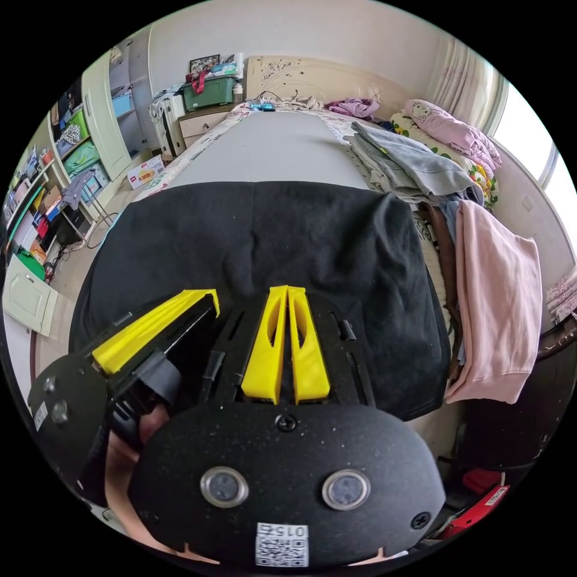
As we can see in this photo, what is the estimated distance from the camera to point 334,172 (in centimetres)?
35.6

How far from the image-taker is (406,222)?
0.219m

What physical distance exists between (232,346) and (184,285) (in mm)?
147

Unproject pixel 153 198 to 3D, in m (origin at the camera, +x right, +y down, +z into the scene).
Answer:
(-0.275, -0.191, 0.245)

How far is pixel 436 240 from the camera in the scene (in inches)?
11.25

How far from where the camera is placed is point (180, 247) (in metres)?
0.200

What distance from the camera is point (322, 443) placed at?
0.038 meters

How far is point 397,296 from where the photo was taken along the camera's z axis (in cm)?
18.3

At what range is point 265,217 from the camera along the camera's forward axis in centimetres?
23.2

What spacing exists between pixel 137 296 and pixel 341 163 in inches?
22.20

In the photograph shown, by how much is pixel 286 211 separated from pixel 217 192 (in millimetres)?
132

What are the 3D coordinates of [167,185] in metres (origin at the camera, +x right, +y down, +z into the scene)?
(-0.299, -0.265, 0.302)

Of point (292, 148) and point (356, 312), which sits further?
point (292, 148)

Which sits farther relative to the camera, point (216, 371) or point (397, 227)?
point (397, 227)

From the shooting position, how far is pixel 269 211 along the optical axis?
23.7cm

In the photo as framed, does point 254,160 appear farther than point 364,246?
Yes

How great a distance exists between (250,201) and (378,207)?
208 millimetres

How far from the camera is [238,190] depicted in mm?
257

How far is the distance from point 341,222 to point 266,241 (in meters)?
0.115

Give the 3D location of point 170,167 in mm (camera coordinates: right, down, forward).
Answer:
(-389, -411, 379)

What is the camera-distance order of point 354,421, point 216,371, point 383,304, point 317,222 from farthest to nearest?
1. point 317,222
2. point 383,304
3. point 216,371
4. point 354,421

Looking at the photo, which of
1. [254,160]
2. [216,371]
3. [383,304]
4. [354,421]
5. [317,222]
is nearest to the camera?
[354,421]

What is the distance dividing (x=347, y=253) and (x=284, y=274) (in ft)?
0.290
